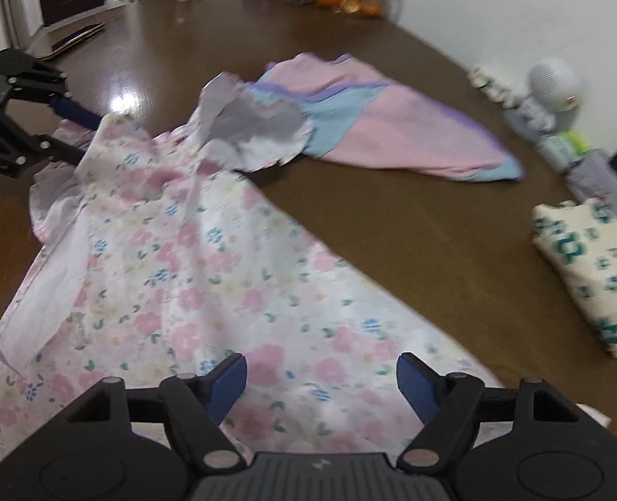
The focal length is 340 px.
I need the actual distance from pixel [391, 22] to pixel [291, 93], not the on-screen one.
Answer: 19.0 inches
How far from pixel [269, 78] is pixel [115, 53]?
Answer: 12.1 inches
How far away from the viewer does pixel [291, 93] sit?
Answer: 12.8 inches
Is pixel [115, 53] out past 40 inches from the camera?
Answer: No
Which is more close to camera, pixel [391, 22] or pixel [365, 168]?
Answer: Pixel [365, 168]
